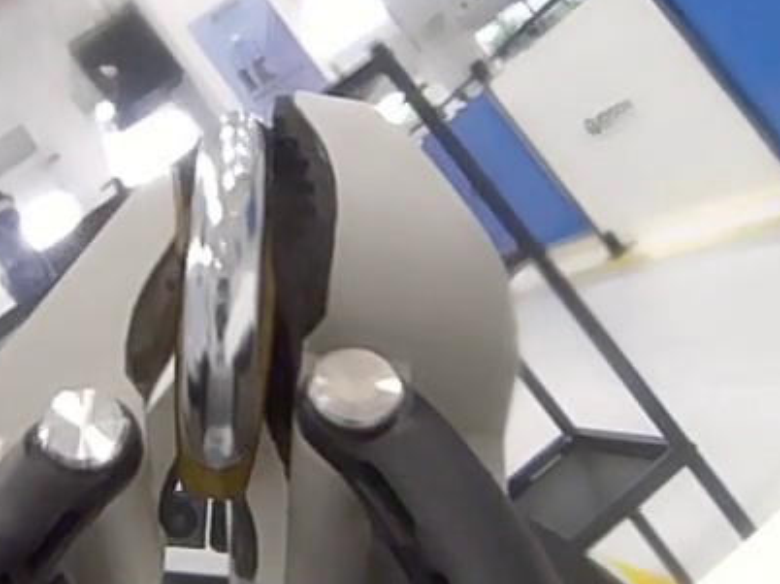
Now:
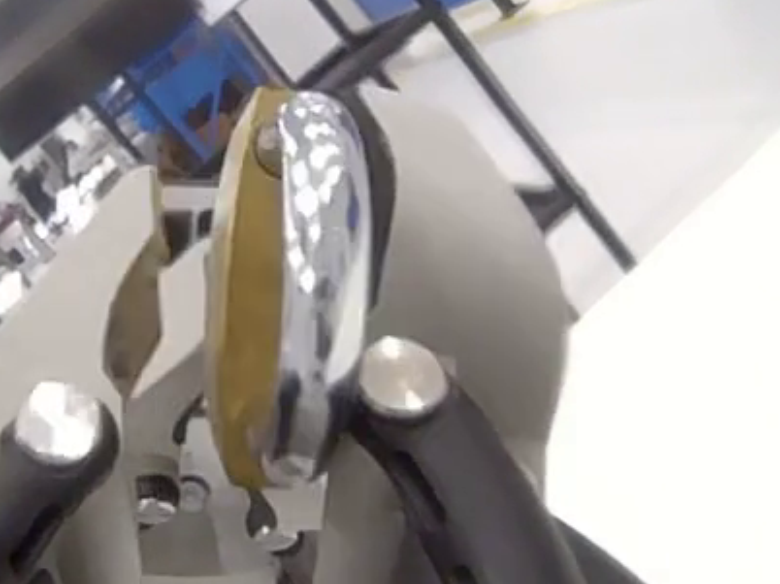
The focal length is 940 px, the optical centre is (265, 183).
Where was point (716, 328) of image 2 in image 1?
out of view
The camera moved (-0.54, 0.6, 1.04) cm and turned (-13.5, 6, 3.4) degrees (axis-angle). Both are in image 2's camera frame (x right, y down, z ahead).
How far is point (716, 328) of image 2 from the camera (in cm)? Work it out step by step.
Match in image 1: out of view, so can't triangulate
Depth by eye ~ 51.8 cm
